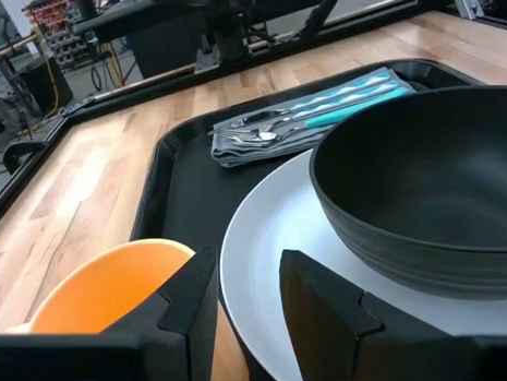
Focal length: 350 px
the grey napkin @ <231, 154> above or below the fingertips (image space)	above
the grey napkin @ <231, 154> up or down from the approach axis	down
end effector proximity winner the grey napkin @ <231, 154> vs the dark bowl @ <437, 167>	the dark bowl
